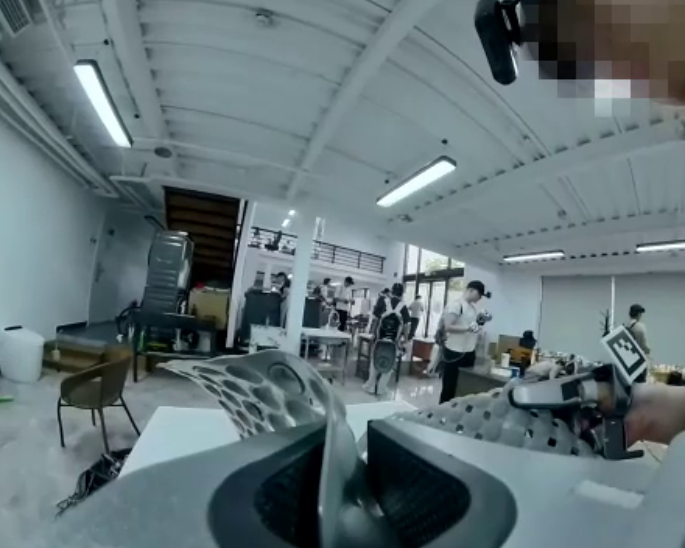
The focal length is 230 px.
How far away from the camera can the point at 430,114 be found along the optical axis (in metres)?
1.882

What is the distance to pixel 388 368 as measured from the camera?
2.978m

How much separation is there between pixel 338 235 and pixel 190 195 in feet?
9.309

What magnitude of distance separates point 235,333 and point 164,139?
265.9 cm

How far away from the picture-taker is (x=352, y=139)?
237.9 cm

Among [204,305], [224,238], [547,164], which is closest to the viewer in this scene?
[547,164]

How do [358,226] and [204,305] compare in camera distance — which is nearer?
[204,305]

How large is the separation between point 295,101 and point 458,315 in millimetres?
2616

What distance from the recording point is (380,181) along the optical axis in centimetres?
311.4

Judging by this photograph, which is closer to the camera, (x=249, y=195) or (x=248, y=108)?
(x=248, y=108)

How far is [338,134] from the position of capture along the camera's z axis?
2330 millimetres

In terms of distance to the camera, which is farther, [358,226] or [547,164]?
[358,226]

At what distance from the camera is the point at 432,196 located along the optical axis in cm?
331.1

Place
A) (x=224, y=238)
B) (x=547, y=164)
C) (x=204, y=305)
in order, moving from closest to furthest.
(x=547, y=164) < (x=204, y=305) < (x=224, y=238)

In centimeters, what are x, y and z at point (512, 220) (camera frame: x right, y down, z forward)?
(284.1, -98.3, 345.0)

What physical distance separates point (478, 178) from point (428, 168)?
968 millimetres

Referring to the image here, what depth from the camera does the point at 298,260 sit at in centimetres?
348.9

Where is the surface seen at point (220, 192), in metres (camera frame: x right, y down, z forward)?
(-1.761, -1.220, 3.199)

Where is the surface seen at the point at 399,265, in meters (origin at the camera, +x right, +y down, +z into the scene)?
(1.209, -0.196, 4.958)

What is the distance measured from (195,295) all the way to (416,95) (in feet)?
10.684

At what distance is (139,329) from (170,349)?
46.0 cm

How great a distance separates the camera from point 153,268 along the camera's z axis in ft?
9.238

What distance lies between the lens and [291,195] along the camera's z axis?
340.0cm
